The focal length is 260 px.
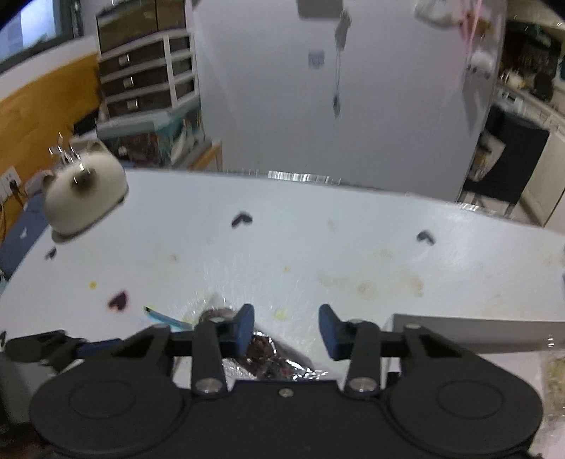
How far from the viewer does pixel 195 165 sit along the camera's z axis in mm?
936

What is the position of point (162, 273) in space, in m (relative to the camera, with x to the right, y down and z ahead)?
(-0.156, 0.035, 0.298)

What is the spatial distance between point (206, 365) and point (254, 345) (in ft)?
0.541

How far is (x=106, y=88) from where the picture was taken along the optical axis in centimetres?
69.4

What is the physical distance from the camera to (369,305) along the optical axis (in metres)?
0.266

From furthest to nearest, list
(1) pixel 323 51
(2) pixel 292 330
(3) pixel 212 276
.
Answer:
(1) pixel 323 51, (3) pixel 212 276, (2) pixel 292 330

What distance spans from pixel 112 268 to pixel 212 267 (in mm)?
152

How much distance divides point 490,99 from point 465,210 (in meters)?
0.730

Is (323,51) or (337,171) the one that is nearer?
(323,51)

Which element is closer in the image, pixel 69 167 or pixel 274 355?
pixel 274 355

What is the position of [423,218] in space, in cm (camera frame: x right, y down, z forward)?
(20.4, -4.0, 35.8)

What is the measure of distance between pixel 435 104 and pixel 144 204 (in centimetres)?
96.4

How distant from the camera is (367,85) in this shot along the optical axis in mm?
774

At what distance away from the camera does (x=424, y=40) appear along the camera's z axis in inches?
22.94

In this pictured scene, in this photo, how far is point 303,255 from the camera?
1.033 feet

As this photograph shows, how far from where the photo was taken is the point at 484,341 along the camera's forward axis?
205 mm

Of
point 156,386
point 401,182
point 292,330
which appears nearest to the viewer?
point 156,386

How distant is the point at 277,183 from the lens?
1.375 feet

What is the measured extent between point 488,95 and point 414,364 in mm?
1082

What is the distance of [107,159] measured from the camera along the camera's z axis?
0.360 metres

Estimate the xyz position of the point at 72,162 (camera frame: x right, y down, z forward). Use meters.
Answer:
(-0.362, -0.140, 0.313)

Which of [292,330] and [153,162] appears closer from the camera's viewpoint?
[292,330]

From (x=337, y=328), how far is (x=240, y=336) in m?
0.037
